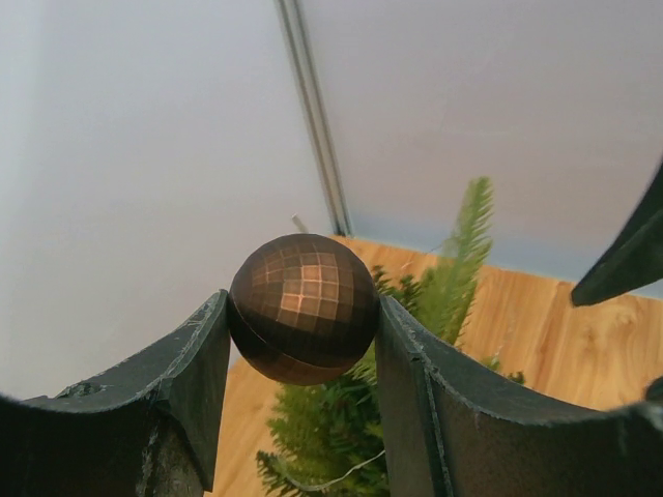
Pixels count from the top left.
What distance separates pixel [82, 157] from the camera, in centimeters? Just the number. 47.1
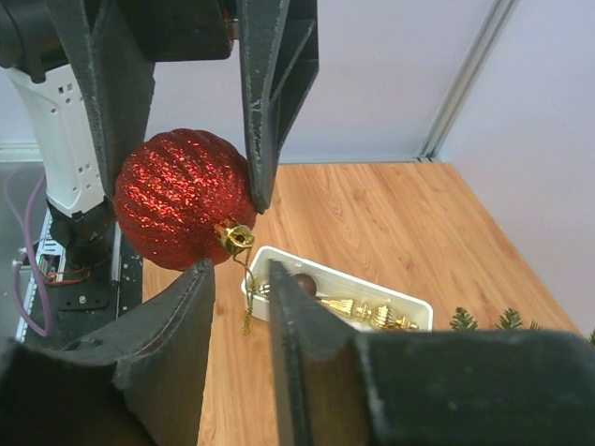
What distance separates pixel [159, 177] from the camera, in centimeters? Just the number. 14.1
